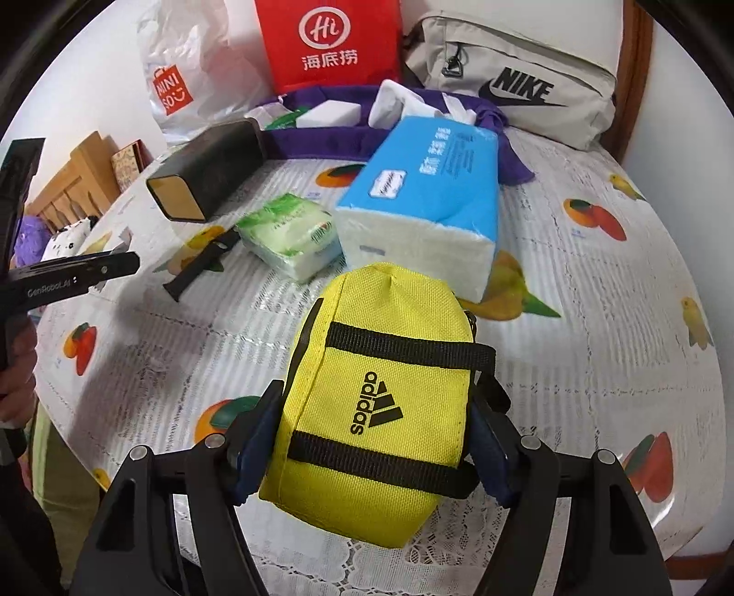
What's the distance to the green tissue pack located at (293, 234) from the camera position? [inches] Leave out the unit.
6.7
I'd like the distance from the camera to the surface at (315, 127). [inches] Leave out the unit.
9.9
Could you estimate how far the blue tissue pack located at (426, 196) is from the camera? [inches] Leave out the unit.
5.4
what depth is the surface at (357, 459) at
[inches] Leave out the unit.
3.3
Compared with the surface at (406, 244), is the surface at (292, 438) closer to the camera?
yes
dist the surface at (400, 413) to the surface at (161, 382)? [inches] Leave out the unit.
6.4
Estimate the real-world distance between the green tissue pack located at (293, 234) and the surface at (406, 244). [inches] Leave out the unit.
2.9
